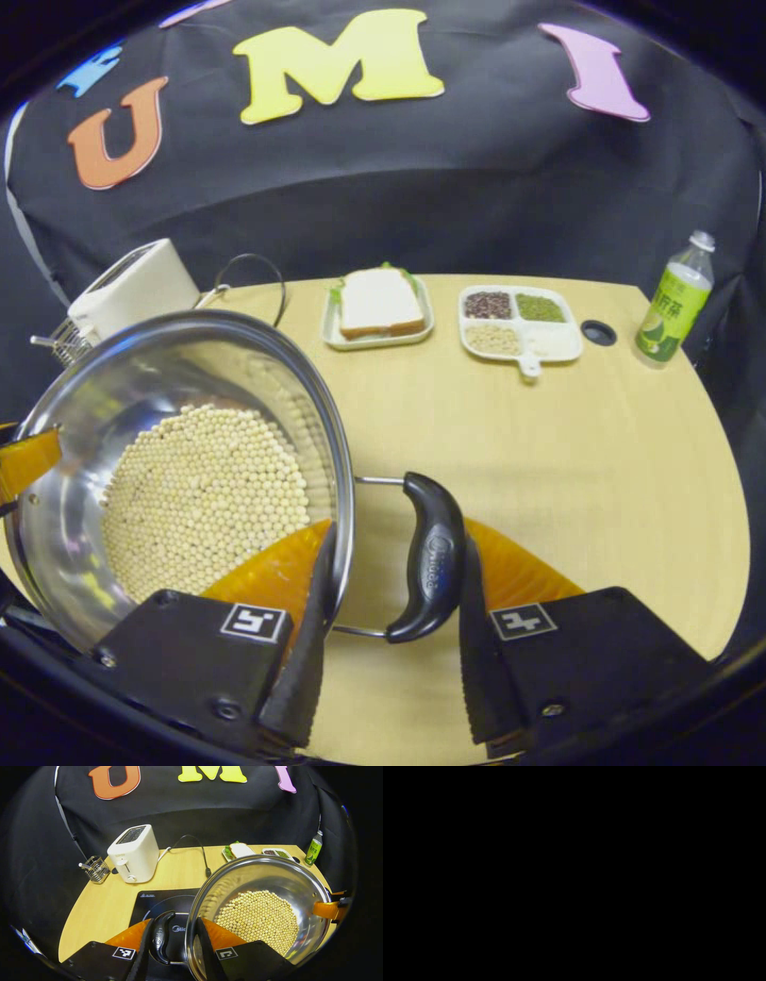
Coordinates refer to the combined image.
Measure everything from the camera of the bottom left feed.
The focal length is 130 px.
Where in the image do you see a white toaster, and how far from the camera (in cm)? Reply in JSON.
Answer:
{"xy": [134, 852], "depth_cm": 31.9}

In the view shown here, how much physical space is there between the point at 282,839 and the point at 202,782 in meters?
0.636

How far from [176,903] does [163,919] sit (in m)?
0.153

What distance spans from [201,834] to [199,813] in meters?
0.121

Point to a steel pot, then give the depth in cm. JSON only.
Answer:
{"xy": [261, 877], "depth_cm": 21.5}

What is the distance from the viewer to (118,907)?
0.326m

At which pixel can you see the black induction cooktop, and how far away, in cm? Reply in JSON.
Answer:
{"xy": [159, 902], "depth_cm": 29.1}

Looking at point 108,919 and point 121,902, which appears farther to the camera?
point 121,902

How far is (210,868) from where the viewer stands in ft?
1.445

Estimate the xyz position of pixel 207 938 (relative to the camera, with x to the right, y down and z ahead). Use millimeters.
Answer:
(16, 67, 97)

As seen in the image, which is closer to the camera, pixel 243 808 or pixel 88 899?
pixel 88 899

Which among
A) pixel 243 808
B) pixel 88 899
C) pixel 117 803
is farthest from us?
pixel 243 808

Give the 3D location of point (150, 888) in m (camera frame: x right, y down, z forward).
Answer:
(-0.138, 0.058, 0.393)

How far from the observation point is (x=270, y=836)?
613 mm

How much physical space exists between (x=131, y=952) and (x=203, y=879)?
366 mm

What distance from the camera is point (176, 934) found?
8.67 inches

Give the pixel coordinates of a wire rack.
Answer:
[95,869]

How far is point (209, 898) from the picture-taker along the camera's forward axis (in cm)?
17.7

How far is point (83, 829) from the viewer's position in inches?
17.92

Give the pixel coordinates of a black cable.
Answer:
(208, 873)

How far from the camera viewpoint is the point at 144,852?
0.353 meters

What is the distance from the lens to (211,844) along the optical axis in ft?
2.115
